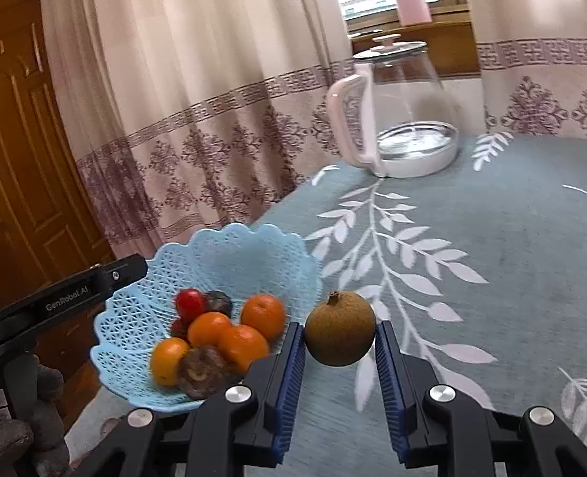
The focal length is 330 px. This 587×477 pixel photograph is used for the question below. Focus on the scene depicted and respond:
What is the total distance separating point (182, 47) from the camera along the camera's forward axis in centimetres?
74.2

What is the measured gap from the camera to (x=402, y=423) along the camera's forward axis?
6.6cm

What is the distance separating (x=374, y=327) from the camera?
11.5cm

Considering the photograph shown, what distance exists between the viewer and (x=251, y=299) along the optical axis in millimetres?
276

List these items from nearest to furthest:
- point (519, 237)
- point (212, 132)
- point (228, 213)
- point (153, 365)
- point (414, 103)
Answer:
point (153, 365)
point (519, 237)
point (414, 103)
point (212, 132)
point (228, 213)

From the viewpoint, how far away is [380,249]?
1.100ft

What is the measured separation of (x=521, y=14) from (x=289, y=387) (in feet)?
2.091

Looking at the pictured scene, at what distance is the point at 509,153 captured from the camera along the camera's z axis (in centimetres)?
41.2

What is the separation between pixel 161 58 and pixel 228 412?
43.92 inches

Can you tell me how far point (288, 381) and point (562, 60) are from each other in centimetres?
64.6

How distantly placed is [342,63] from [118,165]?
1.124 meters

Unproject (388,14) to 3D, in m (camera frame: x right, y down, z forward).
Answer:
(0.214, -0.562, 0.660)

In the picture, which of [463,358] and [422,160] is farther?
[422,160]

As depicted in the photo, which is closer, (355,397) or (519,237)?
(355,397)

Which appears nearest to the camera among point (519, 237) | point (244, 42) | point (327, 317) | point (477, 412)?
point (477, 412)

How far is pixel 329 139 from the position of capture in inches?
27.90

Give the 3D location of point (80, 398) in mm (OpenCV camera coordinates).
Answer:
(-1149, 804, 1311)

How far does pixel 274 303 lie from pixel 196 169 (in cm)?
91.2

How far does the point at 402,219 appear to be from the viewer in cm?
36.6

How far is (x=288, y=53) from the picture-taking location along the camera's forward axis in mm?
648

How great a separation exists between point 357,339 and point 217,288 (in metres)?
0.261

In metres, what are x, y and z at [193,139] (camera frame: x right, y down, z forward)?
(-0.337, -0.325, 1.033)

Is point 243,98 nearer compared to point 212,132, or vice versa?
point 243,98
